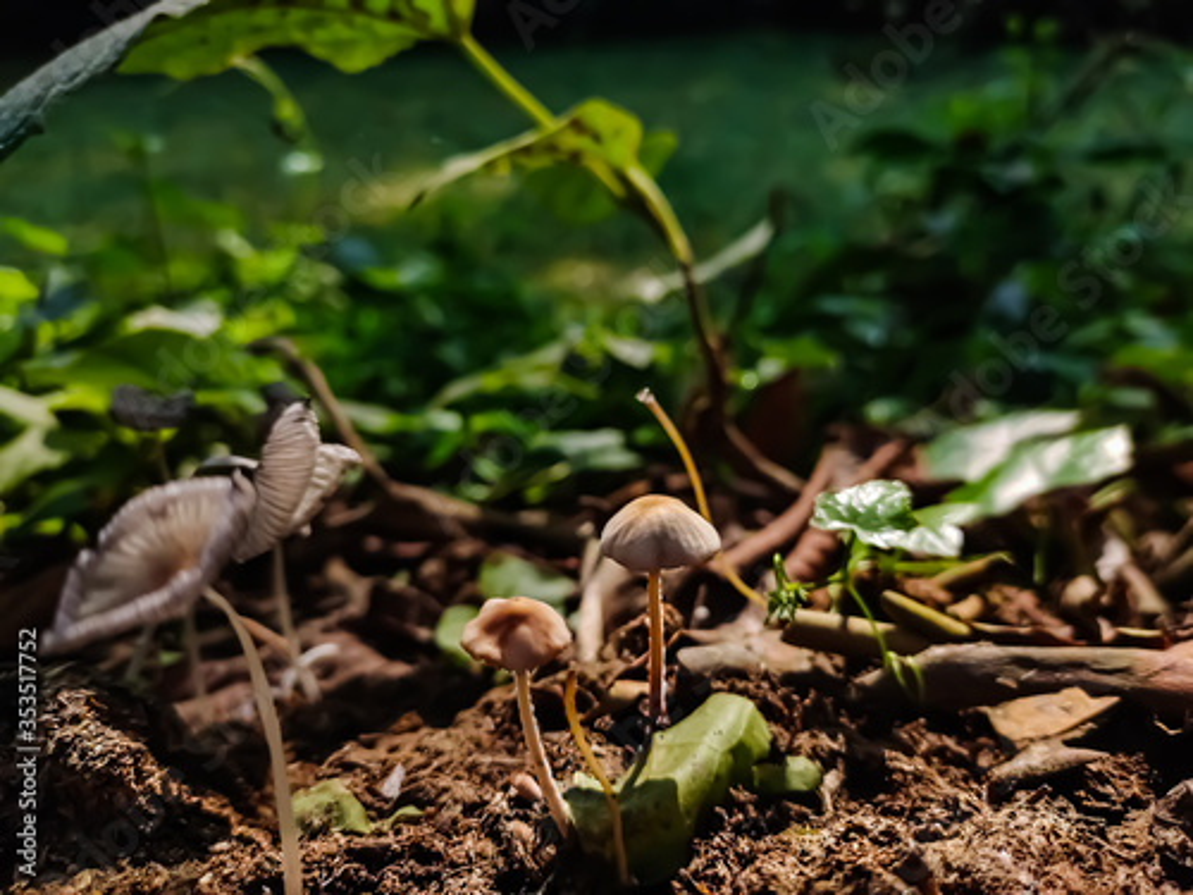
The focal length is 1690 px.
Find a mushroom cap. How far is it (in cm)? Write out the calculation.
Location: (151, 559)
Edge pixels: (44, 645), (246, 483)
Size in the image = sqrt((246 - 44)**2 + (645 - 483)**2) = 259 px
Physical size ~ 3.7 cm
Distance = focal length * physical size / size in the image = 1690 * 3.7 / 259 = 24.1 cm
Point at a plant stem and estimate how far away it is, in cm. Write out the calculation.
Location: (697, 490)
Edge pixels: (650, 390), (759, 605)
Size in the image = sqrt((759 - 650)**2 + (605 - 390)**2) = 241 px
Physical size ~ 4.6 cm
Distance = focal length * physical size / size in the image = 1690 * 4.6 / 241 = 32.3 cm
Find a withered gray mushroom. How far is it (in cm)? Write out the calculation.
Location: (654, 552)
Edge pixels: (657, 726), (659, 495)
Size in the image = sqrt((659 - 657)**2 + (726 - 495)**2) = 231 px
Physical size ~ 3.5 cm
Distance = focal length * physical size / size in the image = 1690 * 3.5 / 231 = 25.6 cm
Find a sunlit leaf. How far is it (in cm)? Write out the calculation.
Location: (557, 146)
Edge pixels: (418, 194), (640, 127)
Size in the image = sqrt((640 - 418)**2 + (194 - 127)**2) = 232 px
Physical size ~ 4.8 cm
Distance = focal length * physical size / size in the image = 1690 * 4.8 / 232 = 35.0 cm
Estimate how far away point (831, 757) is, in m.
0.282
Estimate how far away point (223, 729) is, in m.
0.304
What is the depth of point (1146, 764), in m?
0.275
